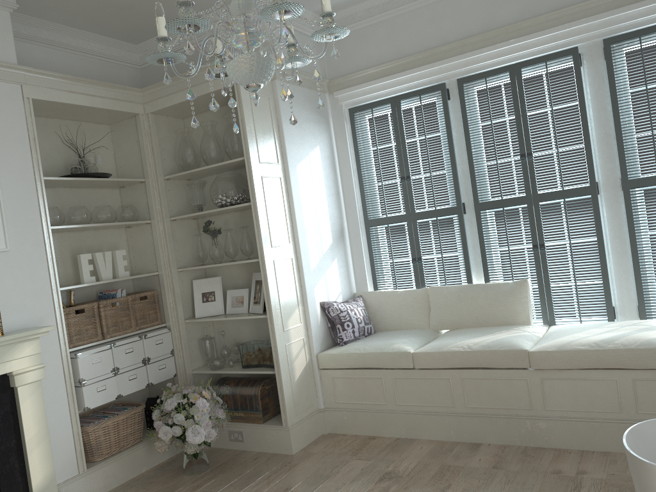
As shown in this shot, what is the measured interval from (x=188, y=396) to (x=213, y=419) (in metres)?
0.23

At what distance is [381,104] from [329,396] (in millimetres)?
2381

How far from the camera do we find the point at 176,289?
4449 mm

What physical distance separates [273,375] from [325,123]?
6.97 ft

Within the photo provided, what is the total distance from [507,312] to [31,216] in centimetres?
330

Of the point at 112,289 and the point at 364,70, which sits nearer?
the point at 112,289

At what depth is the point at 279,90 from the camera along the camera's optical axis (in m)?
4.30

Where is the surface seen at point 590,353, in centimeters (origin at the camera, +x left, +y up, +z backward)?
(-153, -63, -332)

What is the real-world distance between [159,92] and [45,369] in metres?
2.16

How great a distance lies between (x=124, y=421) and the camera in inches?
157

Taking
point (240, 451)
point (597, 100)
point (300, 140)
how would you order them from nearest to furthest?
point (597, 100) < point (240, 451) < point (300, 140)

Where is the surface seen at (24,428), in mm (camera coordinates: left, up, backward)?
(1725, -1040, -3231)

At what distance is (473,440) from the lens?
375 centimetres

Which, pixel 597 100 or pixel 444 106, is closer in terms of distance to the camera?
pixel 597 100

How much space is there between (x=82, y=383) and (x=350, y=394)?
1.84 metres

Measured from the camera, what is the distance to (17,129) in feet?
11.7

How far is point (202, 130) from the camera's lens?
15.3 ft

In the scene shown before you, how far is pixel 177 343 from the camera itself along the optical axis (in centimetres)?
446

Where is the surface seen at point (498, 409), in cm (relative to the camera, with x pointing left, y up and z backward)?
(-110, -105, -365)

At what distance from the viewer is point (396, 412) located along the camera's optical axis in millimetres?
4021

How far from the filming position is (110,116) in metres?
4.36

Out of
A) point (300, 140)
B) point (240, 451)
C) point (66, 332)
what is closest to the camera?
point (66, 332)

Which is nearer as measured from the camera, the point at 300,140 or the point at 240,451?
the point at 240,451
